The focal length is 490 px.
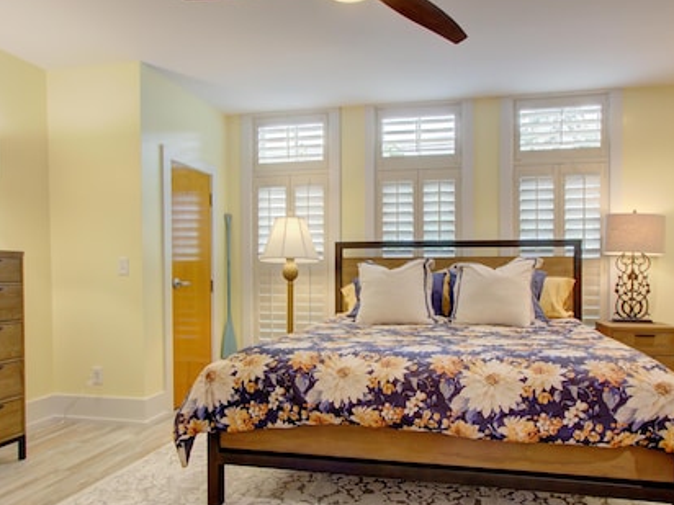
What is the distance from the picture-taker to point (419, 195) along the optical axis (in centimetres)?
431

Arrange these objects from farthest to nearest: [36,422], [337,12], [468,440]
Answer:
1. [36,422]
2. [337,12]
3. [468,440]

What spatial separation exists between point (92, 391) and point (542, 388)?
3227mm

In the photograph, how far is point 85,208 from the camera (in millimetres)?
3708

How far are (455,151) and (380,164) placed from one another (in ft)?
2.22

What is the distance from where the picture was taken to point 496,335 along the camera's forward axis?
2.70 metres

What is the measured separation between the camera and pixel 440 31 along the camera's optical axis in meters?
2.29

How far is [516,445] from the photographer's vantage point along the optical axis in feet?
6.35

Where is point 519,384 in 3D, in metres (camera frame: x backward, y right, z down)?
(-1.91, 0.74, 0.54)

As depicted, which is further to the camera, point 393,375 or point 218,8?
point 218,8

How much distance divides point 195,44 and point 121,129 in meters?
0.83

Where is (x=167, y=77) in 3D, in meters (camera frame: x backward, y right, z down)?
(-3.91, -1.29, -1.34)

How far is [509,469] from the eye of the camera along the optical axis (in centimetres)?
194

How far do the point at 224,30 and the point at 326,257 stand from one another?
2.08 m

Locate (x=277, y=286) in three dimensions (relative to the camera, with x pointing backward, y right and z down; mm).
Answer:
(-4655, -558, 335)

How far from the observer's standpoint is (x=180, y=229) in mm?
4037

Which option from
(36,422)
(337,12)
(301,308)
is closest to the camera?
(337,12)

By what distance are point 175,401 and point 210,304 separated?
0.89 m

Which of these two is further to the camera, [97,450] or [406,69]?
[406,69]

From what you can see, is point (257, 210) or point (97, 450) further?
point (257, 210)

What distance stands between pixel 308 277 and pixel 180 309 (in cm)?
117

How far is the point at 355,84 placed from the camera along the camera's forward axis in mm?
3963

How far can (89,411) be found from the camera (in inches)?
144
